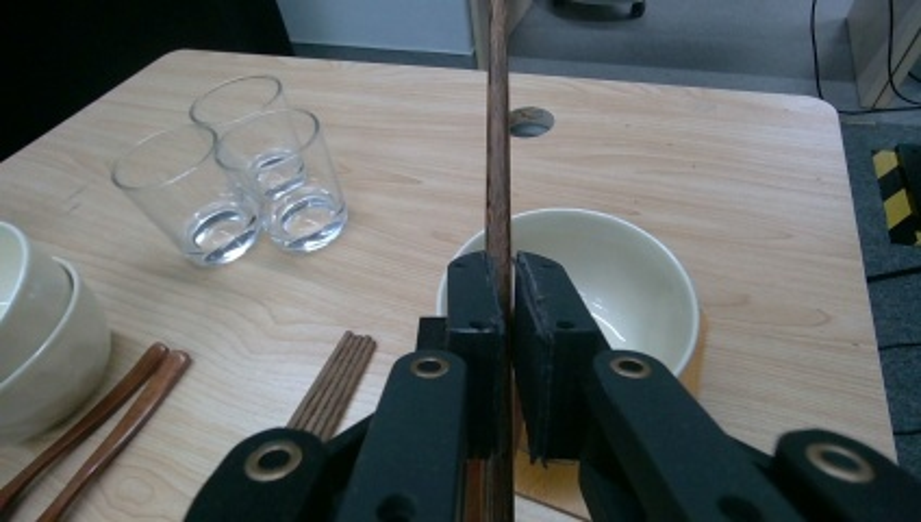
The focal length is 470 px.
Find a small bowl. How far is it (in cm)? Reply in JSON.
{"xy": [631, 277], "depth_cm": 25.5}
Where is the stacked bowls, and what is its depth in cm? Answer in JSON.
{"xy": [44, 338], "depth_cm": 25.3}
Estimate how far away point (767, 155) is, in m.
0.368
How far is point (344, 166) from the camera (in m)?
0.433
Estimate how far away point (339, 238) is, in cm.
37.1
